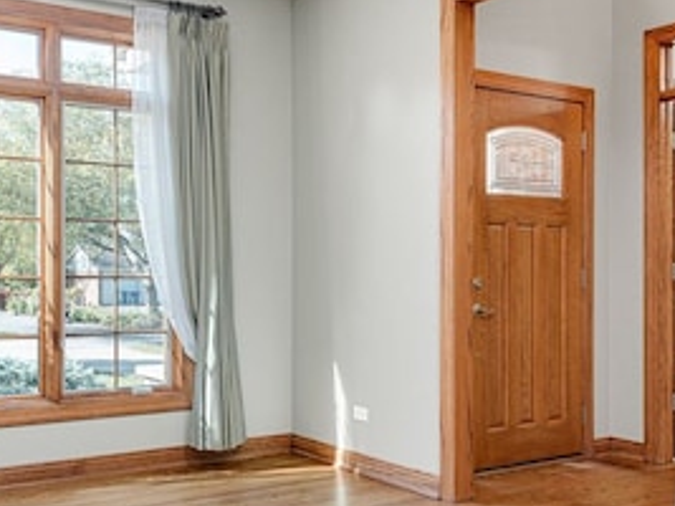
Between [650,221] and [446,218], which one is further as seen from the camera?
[650,221]

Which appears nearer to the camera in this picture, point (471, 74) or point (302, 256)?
point (471, 74)

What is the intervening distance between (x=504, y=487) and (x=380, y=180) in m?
1.86

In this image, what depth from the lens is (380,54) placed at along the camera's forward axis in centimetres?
500

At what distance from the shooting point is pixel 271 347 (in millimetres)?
5558

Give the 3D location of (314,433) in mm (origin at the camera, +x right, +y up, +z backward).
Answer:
(-158, -1164, -5431)

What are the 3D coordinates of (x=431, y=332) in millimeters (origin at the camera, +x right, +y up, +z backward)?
(491, -433, -4642)

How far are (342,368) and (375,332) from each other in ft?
1.27

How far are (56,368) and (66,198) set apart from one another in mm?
993

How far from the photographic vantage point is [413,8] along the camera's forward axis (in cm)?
478

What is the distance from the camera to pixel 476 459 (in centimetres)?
509

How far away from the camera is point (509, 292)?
525 cm

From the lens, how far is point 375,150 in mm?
5032

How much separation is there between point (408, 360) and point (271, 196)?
4.97 ft

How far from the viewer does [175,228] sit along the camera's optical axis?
5.01m

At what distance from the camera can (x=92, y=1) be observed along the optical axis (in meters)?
4.82

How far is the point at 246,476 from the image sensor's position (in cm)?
492

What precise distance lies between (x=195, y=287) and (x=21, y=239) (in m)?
1.07

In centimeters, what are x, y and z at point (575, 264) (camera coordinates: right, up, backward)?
(150, -8, -560)

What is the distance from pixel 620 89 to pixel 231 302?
2.89m
